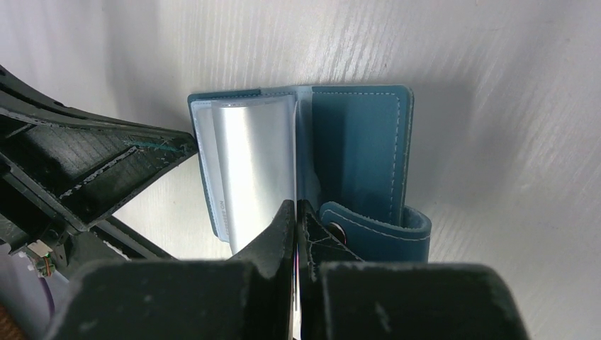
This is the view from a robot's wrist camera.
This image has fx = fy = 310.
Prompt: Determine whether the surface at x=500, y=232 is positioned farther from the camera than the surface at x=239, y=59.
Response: No

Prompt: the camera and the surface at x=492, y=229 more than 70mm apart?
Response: Yes

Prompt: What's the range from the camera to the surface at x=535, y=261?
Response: It's 132mm away.

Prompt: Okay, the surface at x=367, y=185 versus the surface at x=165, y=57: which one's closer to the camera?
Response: The surface at x=367, y=185 is closer to the camera.

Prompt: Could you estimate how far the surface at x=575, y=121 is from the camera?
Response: 111mm from the camera.

